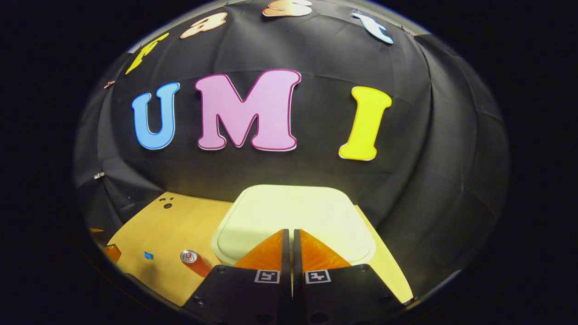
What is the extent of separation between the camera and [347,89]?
385mm

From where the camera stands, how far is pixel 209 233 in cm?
44.8

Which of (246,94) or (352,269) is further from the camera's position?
(246,94)

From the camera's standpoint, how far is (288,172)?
536mm

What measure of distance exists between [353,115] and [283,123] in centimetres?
23.3

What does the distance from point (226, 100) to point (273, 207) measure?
393mm

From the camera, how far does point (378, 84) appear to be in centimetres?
36.5

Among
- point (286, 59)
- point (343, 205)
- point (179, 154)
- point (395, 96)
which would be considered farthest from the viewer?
point (179, 154)

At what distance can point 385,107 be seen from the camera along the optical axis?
0.398 m

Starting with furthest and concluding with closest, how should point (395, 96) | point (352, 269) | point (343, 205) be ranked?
point (395, 96), point (343, 205), point (352, 269)

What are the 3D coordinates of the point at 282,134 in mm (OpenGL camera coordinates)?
(-20, 103, -461)

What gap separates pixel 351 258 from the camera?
11.7cm

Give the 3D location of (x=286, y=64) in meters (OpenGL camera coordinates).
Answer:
(-0.007, 0.341, -0.356)

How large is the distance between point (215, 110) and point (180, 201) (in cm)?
59.3

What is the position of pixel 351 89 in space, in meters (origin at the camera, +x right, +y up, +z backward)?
(0.199, 0.269, -0.385)

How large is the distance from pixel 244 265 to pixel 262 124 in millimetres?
431

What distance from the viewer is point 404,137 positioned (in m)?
0.448

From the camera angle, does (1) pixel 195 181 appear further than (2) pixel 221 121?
Yes

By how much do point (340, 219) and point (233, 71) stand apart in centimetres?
52.2

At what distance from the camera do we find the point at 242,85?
381mm

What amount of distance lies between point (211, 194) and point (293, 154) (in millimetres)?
446

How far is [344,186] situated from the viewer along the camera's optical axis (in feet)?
1.874

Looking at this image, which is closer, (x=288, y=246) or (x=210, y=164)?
(x=288, y=246)
